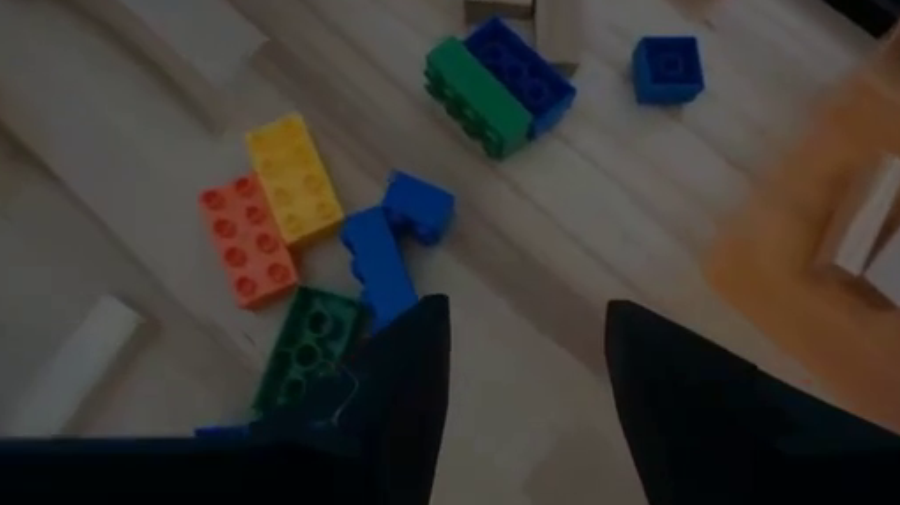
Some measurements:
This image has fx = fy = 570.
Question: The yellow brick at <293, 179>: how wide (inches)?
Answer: 1.3 inches

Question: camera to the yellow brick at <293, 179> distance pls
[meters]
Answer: 0.291 meters

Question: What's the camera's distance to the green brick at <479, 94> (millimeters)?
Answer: 294 millimeters

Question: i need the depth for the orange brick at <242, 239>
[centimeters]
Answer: 28.2 centimeters

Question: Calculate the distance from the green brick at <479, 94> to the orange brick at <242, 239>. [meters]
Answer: 0.139 meters

